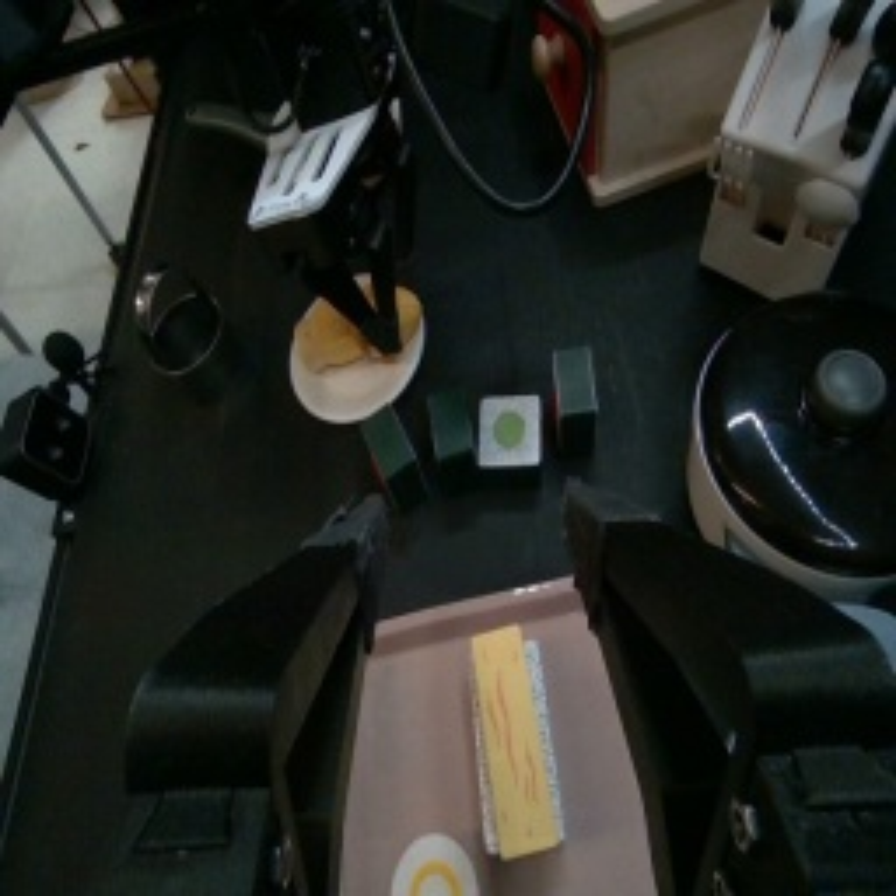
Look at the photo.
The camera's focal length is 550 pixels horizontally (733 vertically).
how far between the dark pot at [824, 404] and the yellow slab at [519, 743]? The distance is about 173 mm.
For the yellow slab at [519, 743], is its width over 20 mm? yes
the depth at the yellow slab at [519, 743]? Its depth is about 246 mm.
